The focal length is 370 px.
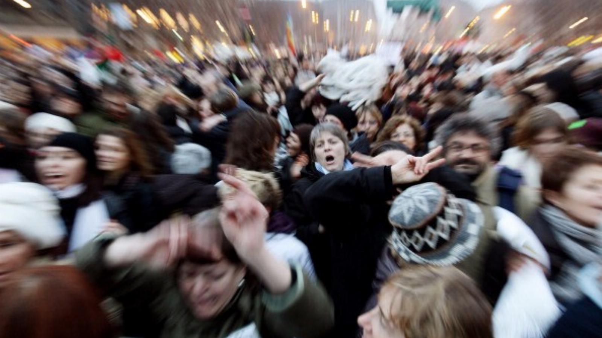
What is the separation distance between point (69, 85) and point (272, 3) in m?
36.5

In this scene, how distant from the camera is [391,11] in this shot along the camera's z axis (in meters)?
31.5

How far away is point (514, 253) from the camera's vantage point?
149 centimetres

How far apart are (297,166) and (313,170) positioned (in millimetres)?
342

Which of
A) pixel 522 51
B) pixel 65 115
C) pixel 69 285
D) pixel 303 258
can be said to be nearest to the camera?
pixel 69 285

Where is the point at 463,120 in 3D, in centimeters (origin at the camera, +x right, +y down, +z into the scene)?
(105, -31, 241)

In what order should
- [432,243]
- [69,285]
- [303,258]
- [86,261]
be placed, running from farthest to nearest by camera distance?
1. [303,258]
2. [432,243]
3. [86,261]
4. [69,285]

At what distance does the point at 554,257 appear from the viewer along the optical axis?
165cm

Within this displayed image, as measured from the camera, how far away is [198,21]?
2325cm

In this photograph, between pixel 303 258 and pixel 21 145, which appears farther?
pixel 21 145

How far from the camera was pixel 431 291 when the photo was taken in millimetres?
1085

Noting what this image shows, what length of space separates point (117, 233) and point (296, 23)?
146 ft

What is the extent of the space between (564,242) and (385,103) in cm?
530

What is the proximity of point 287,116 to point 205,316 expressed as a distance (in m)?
4.69

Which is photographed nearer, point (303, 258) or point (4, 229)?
point (4, 229)

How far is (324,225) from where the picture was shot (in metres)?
1.95

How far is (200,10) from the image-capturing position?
23188 mm

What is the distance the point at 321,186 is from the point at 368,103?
336 cm

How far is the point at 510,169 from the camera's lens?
2.22m

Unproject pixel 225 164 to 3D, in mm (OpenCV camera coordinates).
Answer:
(-470, -27, 2314)

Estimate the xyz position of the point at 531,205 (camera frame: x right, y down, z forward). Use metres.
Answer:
(1.24, 0.20, 2.00)

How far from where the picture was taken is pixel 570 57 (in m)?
6.40

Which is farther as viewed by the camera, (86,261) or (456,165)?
(456,165)
